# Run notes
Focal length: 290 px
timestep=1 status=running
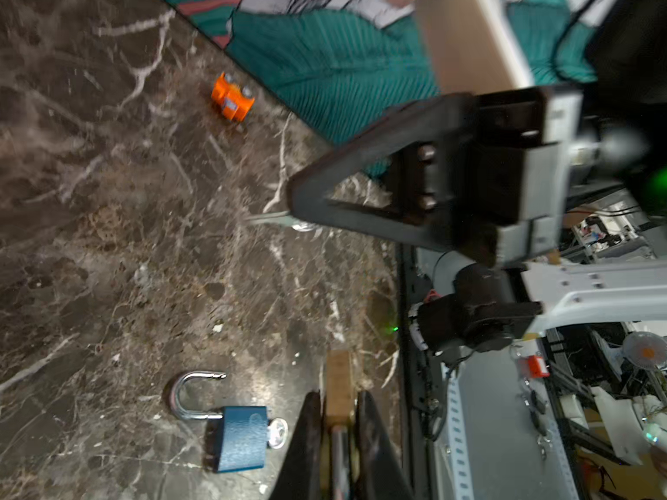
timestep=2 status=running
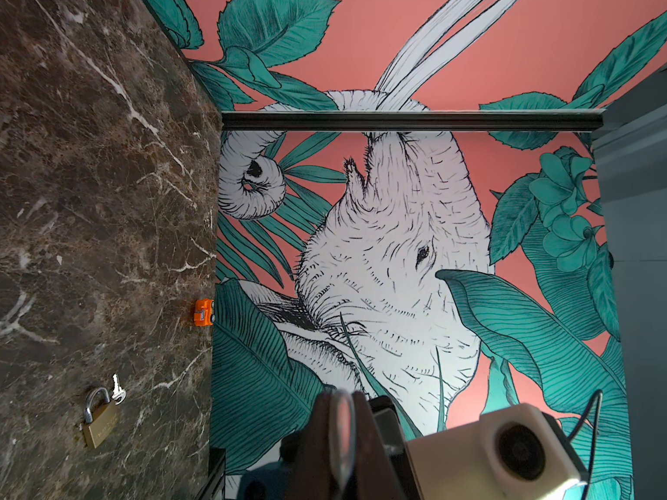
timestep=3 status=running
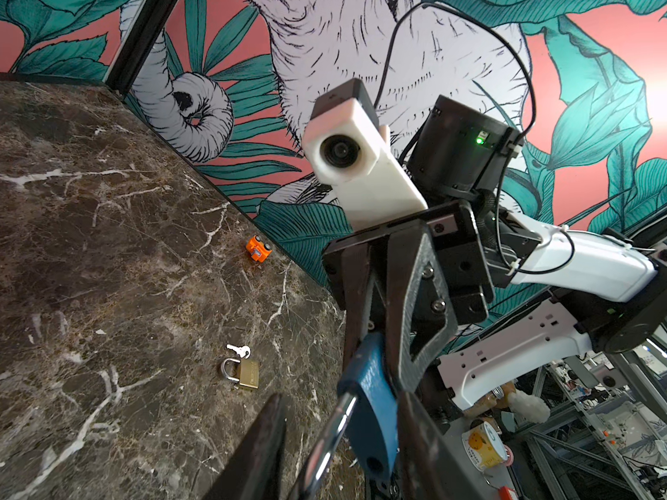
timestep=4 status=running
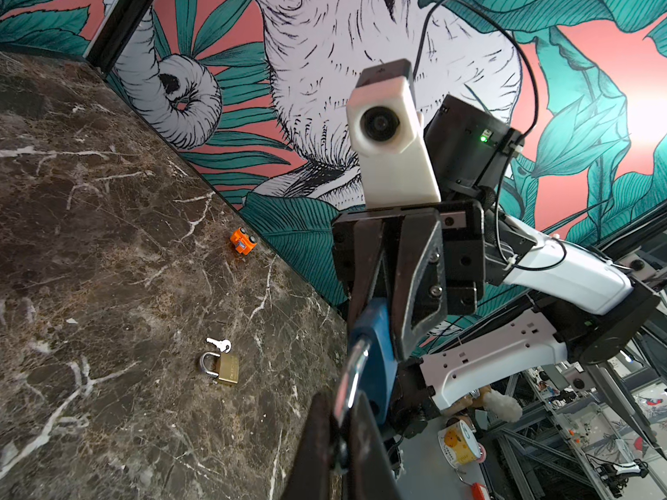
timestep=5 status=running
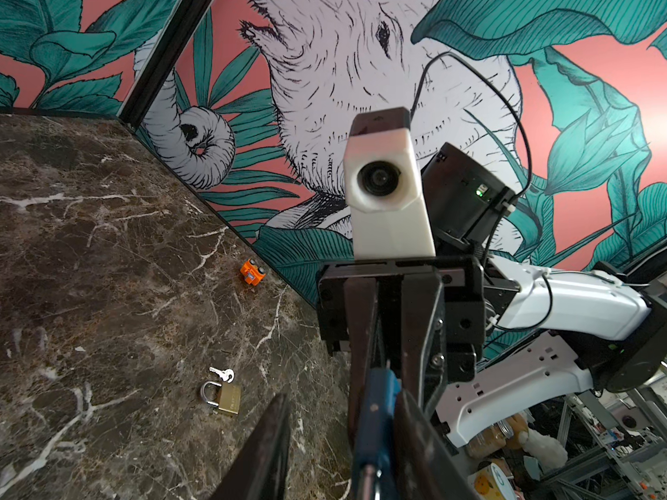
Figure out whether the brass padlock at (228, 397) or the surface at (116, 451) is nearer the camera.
The surface at (116, 451) sits closer.
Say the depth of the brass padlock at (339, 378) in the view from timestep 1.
8.8 cm.
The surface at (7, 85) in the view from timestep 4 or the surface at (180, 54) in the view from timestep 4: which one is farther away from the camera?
That's the surface at (180, 54) in the view from timestep 4.
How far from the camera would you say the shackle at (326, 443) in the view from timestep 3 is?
Depth: 8.7 cm.
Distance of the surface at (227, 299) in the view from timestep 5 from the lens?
Roughly 49.8 cm.
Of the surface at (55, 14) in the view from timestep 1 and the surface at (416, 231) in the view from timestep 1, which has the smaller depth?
Looks like the surface at (416, 231) in the view from timestep 1.
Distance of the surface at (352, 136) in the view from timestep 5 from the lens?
Looks like 14.1 cm.
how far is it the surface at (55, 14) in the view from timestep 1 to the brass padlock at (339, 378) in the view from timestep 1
Around 37.8 cm, point to point.
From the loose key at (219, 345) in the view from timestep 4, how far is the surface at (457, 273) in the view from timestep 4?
~32.4 cm
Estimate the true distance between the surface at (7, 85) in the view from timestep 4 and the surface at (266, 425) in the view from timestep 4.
approx 52.6 cm
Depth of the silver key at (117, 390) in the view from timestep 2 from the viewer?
Roughly 34.2 cm from the viewpoint.
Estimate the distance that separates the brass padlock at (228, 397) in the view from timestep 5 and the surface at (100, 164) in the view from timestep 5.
~41.3 cm
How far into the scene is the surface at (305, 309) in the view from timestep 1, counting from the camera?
31.1 cm, roughly.
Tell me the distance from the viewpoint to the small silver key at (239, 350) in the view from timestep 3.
About 40.5 cm.
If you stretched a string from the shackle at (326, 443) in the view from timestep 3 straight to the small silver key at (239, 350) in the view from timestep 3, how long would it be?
It comes to 34.9 cm.
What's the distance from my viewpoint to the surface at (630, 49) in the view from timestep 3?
I'd estimate 50.6 cm.
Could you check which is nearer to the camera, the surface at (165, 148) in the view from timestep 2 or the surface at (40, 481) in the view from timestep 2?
The surface at (40, 481) in the view from timestep 2 is the nearer one.
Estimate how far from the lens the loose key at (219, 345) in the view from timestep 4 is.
39.4 cm from the camera.
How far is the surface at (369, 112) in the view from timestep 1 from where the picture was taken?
Approximately 50.8 cm.
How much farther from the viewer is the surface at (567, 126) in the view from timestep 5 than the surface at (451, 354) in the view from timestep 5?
The surface at (567, 126) in the view from timestep 5 sits 37.7 cm further back.
